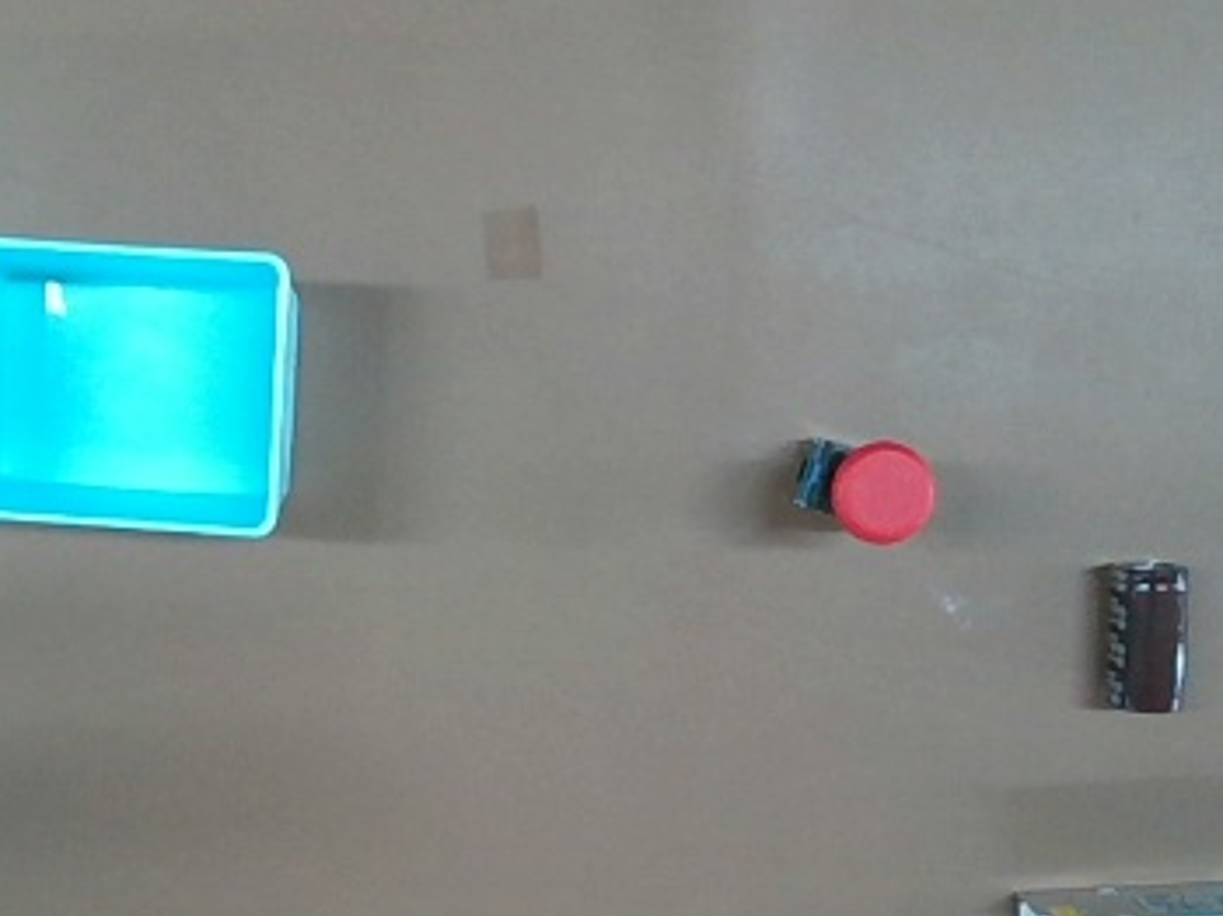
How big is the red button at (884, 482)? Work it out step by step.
Real size ≈ 3.8 cm
Opposite edges: (884, 442), (884, 543)
Size in pixels = 543 - 442 = 101 px
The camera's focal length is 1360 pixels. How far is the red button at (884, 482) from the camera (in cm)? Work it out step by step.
Depth = focal length × real size / size in pixels = 1360 × 3.8 / 101 = 51.2 cm
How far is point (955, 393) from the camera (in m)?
0.580
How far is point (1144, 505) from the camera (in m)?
0.582
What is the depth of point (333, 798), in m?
0.608
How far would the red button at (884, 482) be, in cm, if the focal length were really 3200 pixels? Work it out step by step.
Depth = focal length × real size / size in pixels = 3200 × 3.8 / 101 = 120.4 cm
